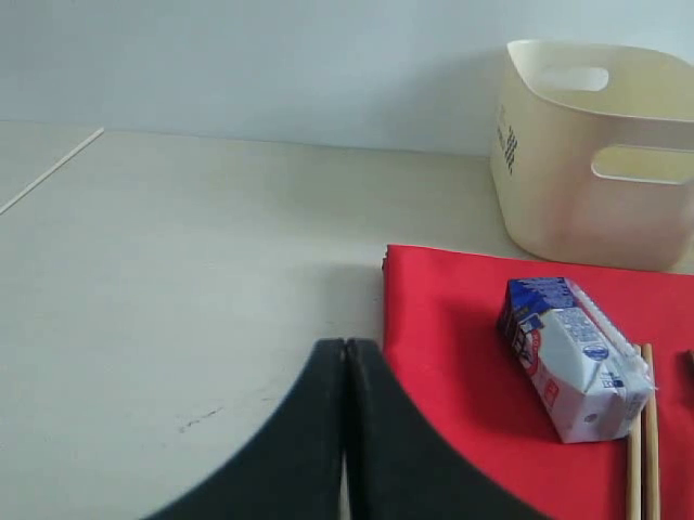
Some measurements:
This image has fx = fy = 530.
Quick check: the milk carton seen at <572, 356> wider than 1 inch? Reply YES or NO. YES
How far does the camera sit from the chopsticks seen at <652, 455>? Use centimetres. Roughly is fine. Looks like 31 centimetres.
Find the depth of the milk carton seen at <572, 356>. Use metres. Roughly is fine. I'd say 0.31 metres.
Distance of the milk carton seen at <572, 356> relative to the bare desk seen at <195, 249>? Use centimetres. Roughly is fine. 32 centimetres or so.
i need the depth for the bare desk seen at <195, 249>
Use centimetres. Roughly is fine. Approximately 48 centimetres.
